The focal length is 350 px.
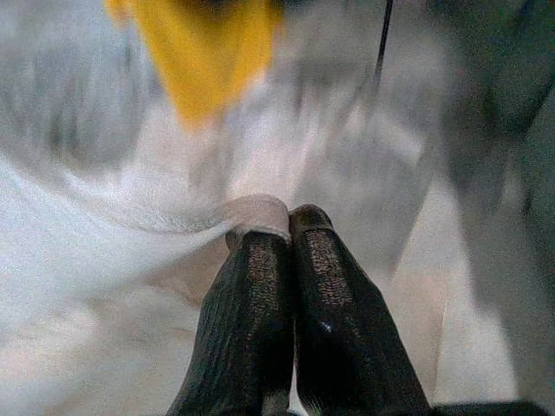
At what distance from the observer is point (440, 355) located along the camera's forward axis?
2.210 feet

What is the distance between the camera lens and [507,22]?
36.83 inches

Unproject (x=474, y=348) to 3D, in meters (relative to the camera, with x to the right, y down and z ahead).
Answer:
(0.383, 0.286, 0.678)

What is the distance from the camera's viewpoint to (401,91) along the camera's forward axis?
108.1cm

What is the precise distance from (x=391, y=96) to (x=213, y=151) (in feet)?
1.85

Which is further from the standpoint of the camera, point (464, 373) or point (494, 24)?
point (494, 24)

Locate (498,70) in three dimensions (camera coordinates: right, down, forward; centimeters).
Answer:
(64.0, -38.6, 101.3)

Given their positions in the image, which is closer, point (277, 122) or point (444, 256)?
point (444, 256)

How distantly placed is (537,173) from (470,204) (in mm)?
184

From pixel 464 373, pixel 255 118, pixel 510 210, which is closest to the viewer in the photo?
pixel 464 373

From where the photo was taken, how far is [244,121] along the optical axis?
104.3 cm

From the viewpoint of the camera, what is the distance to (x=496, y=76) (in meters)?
1.04

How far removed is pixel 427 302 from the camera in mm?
730

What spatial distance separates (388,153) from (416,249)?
0.917 ft

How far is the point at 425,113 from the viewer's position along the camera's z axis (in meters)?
1.02

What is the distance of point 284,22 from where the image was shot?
0.91 metres

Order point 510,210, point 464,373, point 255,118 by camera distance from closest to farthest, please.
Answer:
point 464,373 → point 510,210 → point 255,118

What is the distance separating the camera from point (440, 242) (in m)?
0.81

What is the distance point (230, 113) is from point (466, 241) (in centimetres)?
73.9

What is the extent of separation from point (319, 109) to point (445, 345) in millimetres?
704

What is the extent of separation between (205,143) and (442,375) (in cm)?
79.9

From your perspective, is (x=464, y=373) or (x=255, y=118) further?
(x=255, y=118)

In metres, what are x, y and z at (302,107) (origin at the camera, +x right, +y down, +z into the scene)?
(0.072, -0.289, 1.063)
